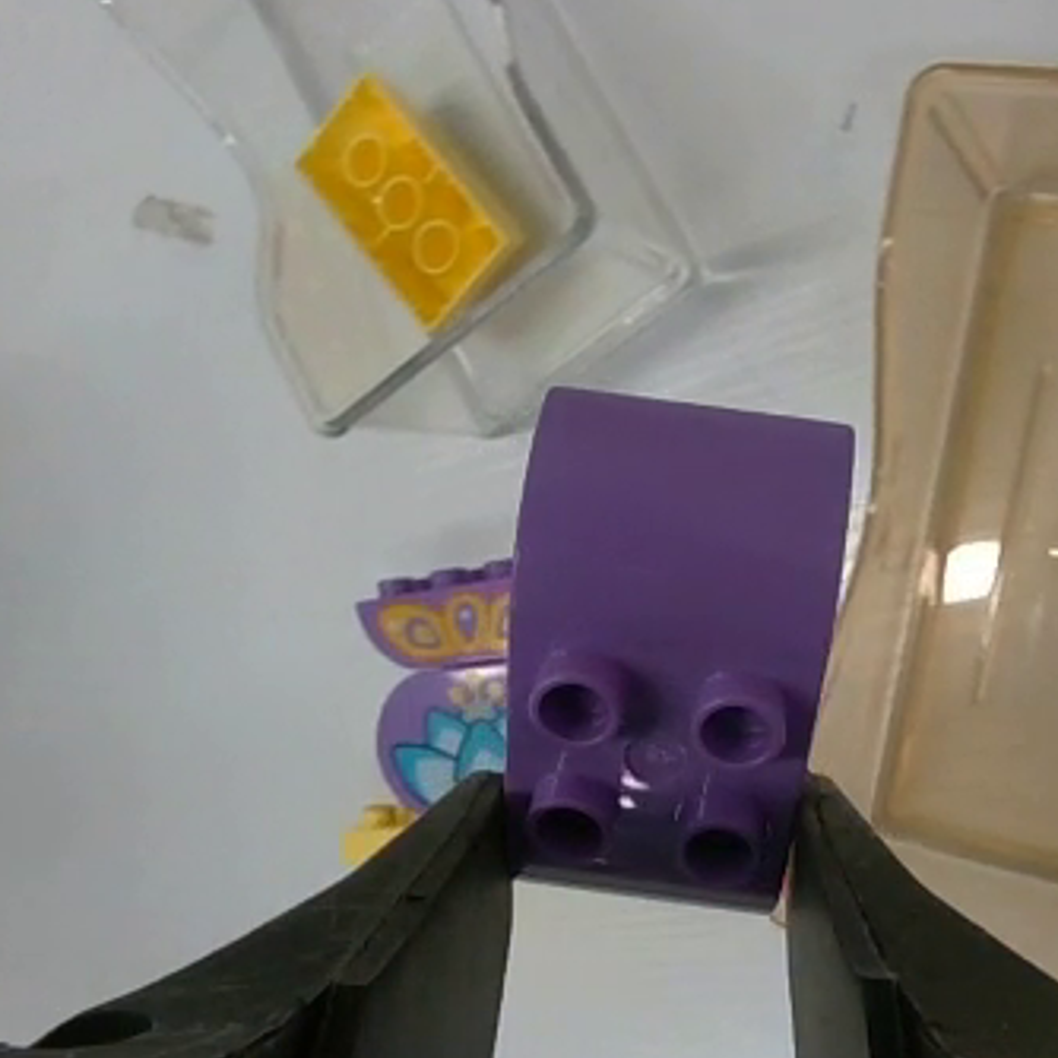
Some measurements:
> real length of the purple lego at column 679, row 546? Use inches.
2.1
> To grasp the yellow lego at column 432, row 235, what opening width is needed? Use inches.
1.2
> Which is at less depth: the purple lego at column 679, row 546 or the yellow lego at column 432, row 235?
purple lego
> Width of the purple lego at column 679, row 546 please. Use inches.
1.2
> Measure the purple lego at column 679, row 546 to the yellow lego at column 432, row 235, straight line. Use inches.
8.2
